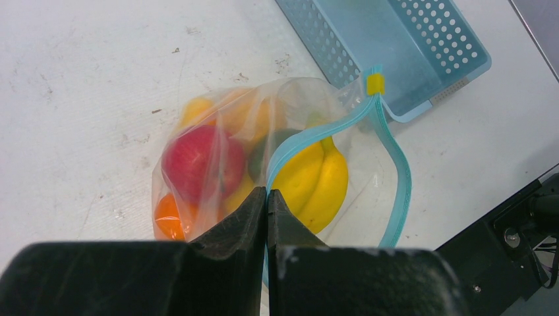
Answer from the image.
**Question:** Width of the red apple near (202,160) please. (in centimetres) Just the number.
**Answer:** 6.8

**Question:** In this picture, how far from the camera is the basket near (412,35), in centimetres? Just the number.
**Answer:** 48.6

**Question:** Could you estimate how far the red apple near (202,160) is from the camera, in centimetres? Just the number.
**Answer:** 25.2

